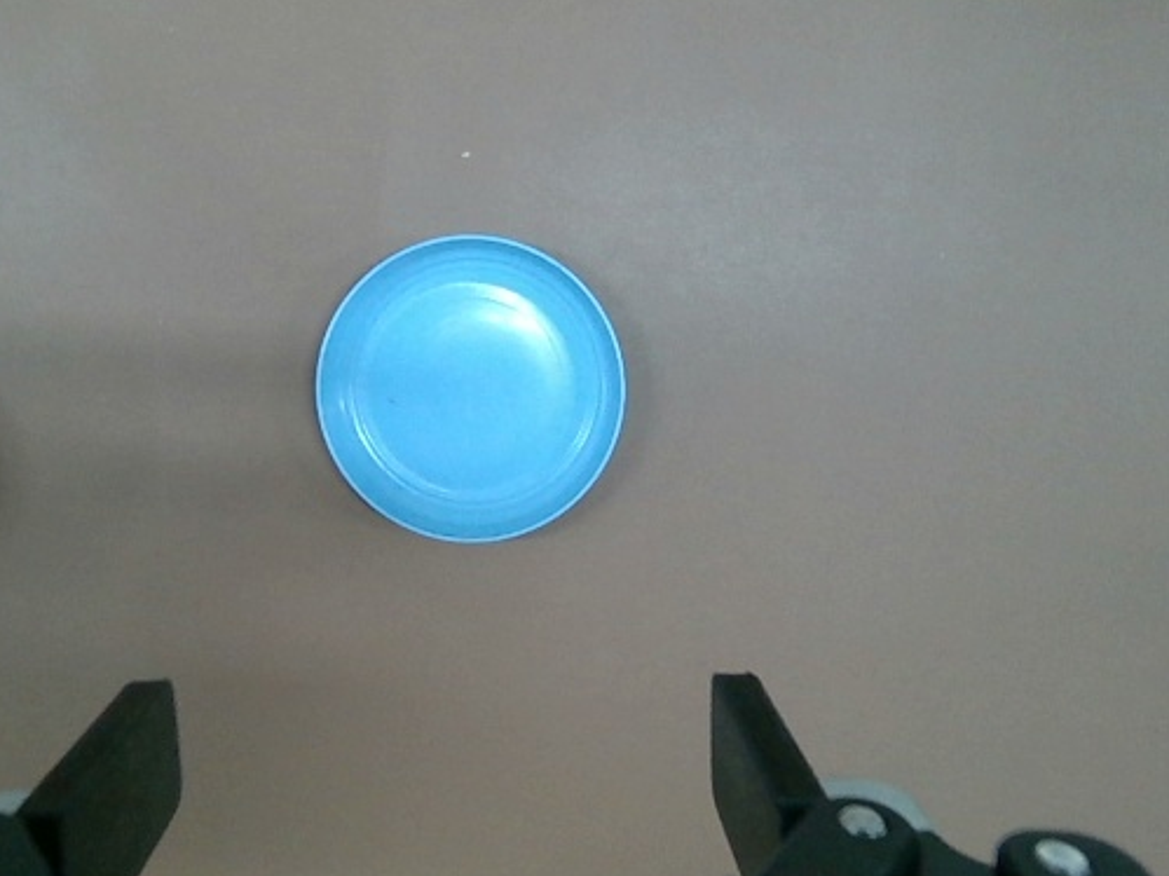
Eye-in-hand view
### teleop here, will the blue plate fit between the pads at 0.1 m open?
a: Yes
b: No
b

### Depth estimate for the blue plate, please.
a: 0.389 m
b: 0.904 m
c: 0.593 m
c

